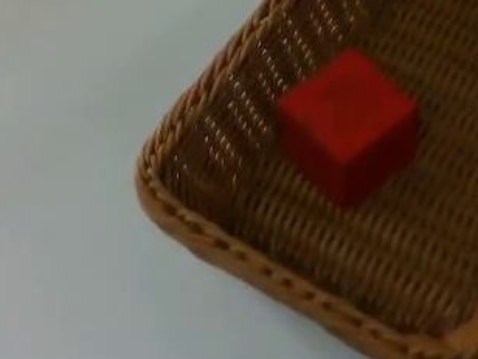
Q: Any idea how wide the red cube at <351, 123> is?
a) 11.6 cm b) 6.6 cm
A: b
Q: camera to the basket at <436, 278> distance pls
a) 29.5 cm b) 45.6 cm c) 70.6 cm
A: b
